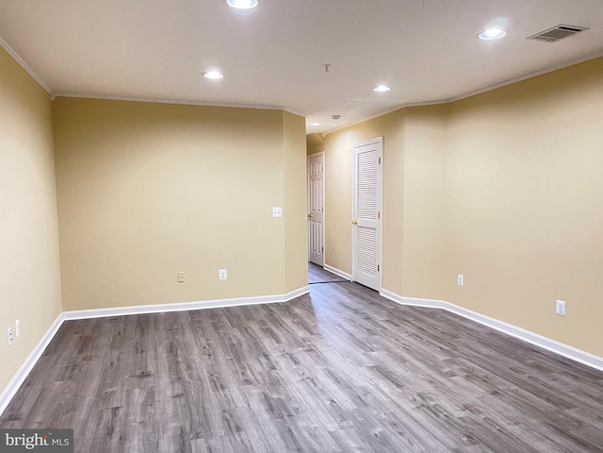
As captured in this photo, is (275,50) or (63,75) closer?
(275,50)

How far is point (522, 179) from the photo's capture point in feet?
12.5

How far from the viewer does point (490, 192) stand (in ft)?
13.8

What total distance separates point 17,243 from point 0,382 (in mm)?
966

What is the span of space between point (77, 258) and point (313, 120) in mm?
3400

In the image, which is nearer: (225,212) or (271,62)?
(271,62)

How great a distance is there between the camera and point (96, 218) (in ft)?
14.8

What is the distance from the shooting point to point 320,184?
24.2ft

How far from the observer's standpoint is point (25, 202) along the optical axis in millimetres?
3287

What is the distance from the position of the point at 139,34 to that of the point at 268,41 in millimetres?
811

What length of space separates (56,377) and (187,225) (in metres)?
2.09

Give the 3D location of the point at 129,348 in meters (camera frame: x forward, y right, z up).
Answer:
(3.67, -1.50, -1.06)

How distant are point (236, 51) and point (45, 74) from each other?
71.4 inches

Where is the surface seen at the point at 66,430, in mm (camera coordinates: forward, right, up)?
(2404, -1340, -1162)

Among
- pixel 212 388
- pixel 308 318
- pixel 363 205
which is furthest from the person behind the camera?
pixel 363 205

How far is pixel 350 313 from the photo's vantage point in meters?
4.73

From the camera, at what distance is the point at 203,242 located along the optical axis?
4.88 metres

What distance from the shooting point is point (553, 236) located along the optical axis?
140 inches

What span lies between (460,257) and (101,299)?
3.94m

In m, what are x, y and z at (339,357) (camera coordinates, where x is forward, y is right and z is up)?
(3.49, 0.32, -1.08)

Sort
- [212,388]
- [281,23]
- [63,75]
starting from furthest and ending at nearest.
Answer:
[63,75] > [212,388] > [281,23]

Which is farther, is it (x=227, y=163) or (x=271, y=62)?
(x=227, y=163)

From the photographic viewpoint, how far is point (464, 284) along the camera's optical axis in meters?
4.58
